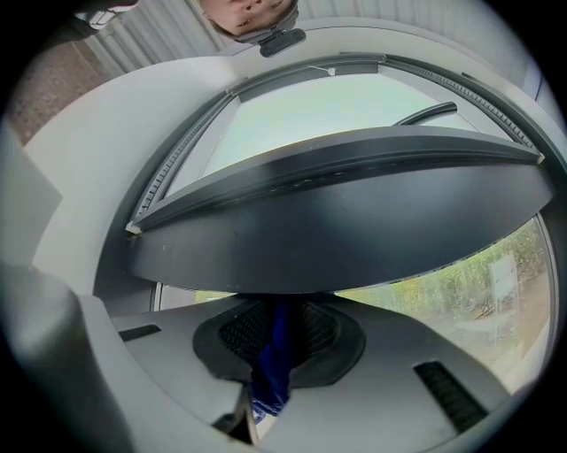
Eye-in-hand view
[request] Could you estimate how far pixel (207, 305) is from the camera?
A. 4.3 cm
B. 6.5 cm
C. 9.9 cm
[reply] B. 6.5 cm
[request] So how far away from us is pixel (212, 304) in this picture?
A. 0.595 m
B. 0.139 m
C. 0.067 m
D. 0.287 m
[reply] C. 0.067 m
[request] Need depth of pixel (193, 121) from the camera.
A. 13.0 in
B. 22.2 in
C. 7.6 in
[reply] A. 13.0 in
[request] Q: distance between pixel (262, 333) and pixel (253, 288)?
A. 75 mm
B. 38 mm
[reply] B. 38 mm
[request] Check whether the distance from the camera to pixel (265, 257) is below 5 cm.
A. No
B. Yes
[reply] A. No
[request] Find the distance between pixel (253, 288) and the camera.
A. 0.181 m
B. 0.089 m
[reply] B. 0.089 m
